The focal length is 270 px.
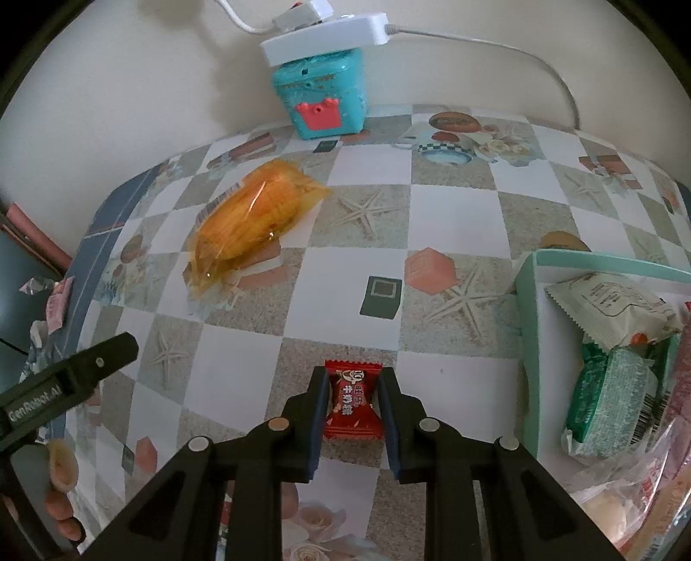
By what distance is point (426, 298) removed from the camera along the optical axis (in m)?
0.143

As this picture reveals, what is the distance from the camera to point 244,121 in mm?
278

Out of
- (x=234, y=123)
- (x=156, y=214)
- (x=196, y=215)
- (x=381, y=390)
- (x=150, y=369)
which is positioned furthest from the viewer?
(x=234, y=123)

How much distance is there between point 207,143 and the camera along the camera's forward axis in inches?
11.70

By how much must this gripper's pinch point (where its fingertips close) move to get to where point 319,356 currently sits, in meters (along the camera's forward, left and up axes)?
(0.012, 0.018, 0.008)

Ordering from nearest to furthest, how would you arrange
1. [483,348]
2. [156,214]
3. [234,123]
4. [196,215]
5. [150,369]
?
[483,348] < [150,369] < [196,215] < [156,214] < [234,123]

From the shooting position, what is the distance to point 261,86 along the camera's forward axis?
0.230 meters

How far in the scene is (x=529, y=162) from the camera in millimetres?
172

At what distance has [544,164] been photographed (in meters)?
0.168

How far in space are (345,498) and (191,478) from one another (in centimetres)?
8.8

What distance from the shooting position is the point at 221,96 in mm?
239

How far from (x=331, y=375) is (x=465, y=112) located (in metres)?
0.292

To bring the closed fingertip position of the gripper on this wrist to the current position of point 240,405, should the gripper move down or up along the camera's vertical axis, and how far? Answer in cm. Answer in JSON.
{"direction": "down", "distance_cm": 2.3}

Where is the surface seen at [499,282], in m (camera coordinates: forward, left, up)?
(0.137, -0.087, 0.013)

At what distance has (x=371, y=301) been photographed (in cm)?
14.8

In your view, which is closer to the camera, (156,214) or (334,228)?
(334,228)

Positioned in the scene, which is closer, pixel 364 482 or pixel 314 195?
pixel 364 482

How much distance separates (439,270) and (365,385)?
79mm

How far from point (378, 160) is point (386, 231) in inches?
3.19

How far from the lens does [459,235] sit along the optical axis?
0.506ft

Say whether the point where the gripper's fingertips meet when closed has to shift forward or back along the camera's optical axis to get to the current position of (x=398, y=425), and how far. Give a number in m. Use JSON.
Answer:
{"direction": "back", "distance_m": 0.052}

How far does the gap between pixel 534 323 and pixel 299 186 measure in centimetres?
15.6

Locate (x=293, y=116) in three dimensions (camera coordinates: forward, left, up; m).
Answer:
(0.209, 0.055, 0.185)

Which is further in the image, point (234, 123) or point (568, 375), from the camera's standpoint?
point (234, 123)

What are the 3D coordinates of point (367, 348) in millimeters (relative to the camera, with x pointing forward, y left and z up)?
(138, -9, -23)

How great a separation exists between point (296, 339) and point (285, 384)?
0.088ft

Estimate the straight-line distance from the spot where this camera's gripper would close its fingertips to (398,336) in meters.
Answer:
0.032
